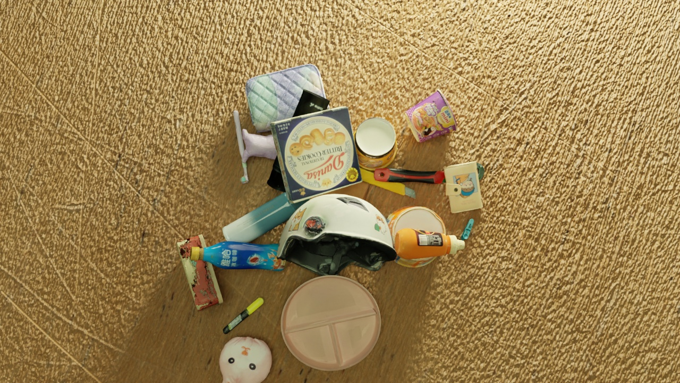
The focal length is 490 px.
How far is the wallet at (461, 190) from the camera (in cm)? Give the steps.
Edge pixels: (464, 163), (464, 211)
Physical span across the view ≈ 11.7 cm
Span in the image = 211 - 163 = 48 px
Distance from the camera = focal length × physical span / span in the image = 490 × 11.7 / 48 = 119.4 cm
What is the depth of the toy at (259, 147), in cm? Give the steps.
Edge pixels: (241, 154), (277, 154)
Physical span across the view ≈ 8.8 cm
Span in the image = 277 - 241 = 36 px
Distance from the camera = focal length × physical span / span in the image = 490 × 8.8 / 36 = 119.8 cm
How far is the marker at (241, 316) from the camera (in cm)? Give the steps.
Edge pixels: (223, 332), (263, 298)
Physical span across the view ≈ 12.6 cm
Span in the image = √((263 - 223)² + (332 - 298)²) = 52 px
Distance from the camera = focal length × physical span / span in the image = 490 × 12.6 / 52 = 118.7 cm
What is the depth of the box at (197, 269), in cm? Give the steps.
Edge pixels: (188, 237), (210, 306)
Physical span across the view ≈ 16.9 cm
Span in the image = √((210 - 188)² + (306 - 237)²) = 72 px
Distance from the camera = focal length × physical span / span in the image = 490 × 16.9 / 72 = 115.0 cm
